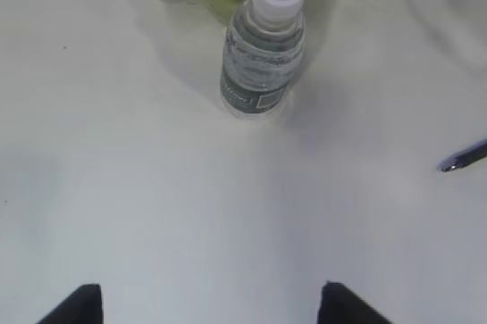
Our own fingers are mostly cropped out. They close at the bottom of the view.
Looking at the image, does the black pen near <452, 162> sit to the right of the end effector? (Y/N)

Y

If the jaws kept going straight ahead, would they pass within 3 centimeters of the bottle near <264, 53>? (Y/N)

N

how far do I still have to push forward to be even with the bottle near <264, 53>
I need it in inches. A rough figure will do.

The bottle near <264, 53>: 9 inches.

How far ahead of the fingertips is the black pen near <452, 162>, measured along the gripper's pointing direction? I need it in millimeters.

302 millimeters more.

